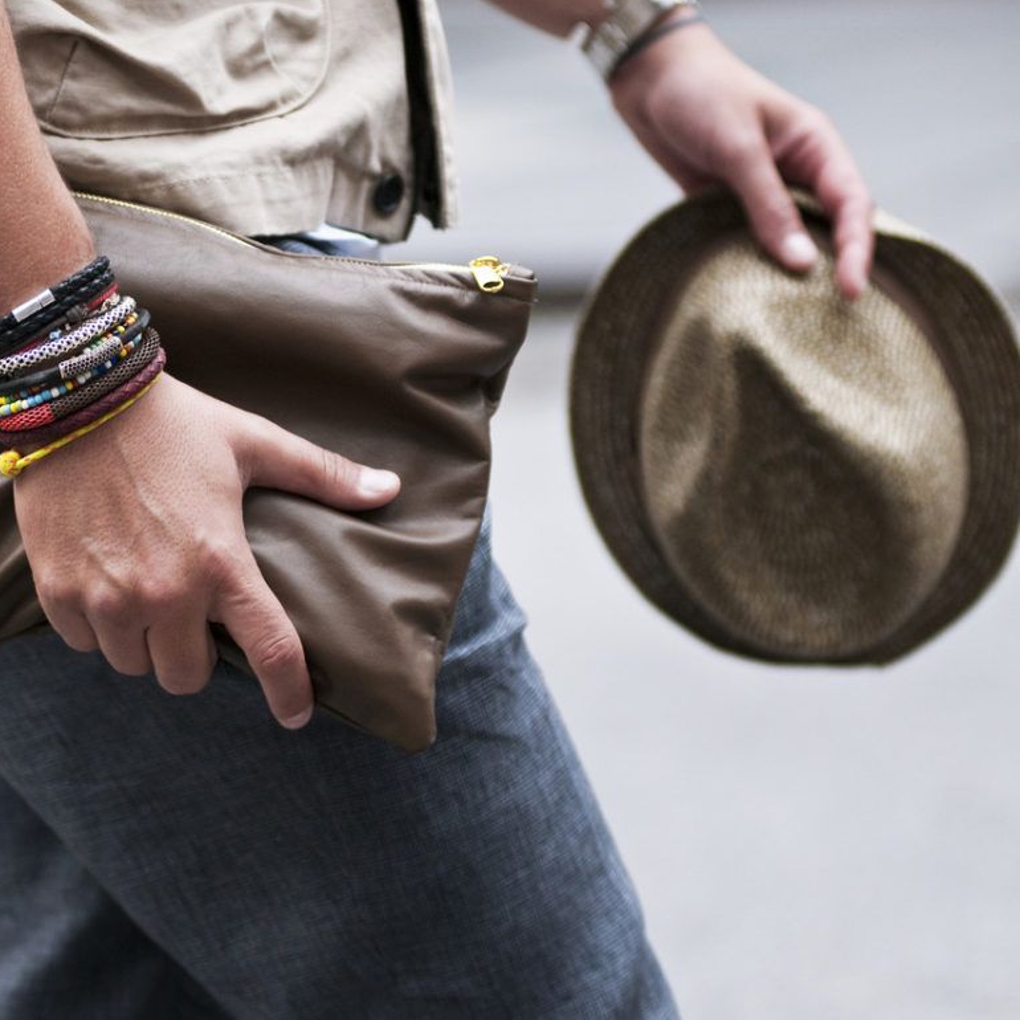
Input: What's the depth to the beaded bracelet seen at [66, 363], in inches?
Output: around 42.9 inches
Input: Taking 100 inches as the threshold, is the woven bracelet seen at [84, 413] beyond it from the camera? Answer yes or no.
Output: no
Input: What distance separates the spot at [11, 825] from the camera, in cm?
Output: around 148.6 centimetres
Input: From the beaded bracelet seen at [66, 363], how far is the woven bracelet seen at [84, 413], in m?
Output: around 0.022 metres
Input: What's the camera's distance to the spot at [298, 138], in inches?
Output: around 47.8 inches
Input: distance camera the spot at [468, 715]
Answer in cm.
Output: around 122.9 centimetres
